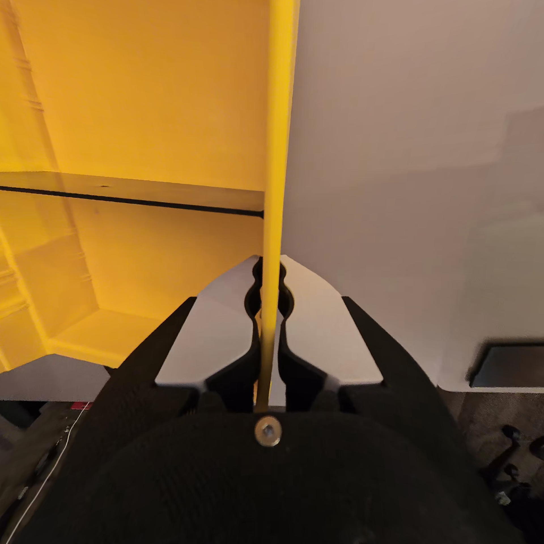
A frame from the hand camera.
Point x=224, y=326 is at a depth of 82 mm.
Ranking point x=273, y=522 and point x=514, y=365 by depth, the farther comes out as point x=514, y=365.
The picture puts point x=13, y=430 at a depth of 1857 mm.
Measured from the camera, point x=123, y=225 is 186 mm away.
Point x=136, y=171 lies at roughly 167 mm from the camera.
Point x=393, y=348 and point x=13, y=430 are 3062 mm apart.
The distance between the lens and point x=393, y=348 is 73 mm.
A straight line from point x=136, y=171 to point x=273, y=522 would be 199 mm long.
